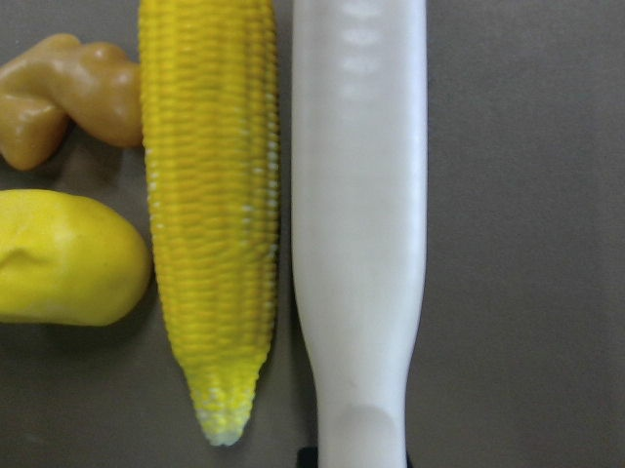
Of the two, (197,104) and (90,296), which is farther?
(90,296)

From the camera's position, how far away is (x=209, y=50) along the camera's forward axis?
0.15 meters

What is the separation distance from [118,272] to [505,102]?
0.17m

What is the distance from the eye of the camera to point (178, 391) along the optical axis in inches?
7.99

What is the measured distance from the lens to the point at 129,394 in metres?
0.21

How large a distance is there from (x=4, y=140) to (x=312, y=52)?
142mm

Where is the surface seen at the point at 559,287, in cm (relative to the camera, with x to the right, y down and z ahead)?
(9.3, 2.1, 17.1)

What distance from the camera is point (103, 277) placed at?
0.18m

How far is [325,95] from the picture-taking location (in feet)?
0.44

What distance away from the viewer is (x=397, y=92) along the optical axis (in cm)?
13.4

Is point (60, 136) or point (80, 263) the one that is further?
point (60, 136)

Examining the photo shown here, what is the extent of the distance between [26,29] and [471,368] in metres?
0.27

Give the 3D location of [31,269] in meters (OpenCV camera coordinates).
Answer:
(-0.102, 0.013, 0.163)

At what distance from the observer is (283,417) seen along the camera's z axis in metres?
0.19

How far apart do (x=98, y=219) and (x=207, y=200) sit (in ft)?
0.17

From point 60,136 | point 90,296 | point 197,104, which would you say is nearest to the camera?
point 197,104

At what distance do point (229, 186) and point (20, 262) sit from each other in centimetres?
8.1

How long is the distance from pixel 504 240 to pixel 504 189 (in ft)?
0.07

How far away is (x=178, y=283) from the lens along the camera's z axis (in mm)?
164

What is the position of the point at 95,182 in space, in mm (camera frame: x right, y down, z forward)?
(-105, -24, 217)

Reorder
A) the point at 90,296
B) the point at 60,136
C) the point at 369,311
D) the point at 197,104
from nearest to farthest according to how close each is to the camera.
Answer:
the point at 369,311, the point at 197,104, the point at 90,296, the point at 60,136

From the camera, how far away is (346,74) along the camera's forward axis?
133mm

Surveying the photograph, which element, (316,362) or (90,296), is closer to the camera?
(316,362)
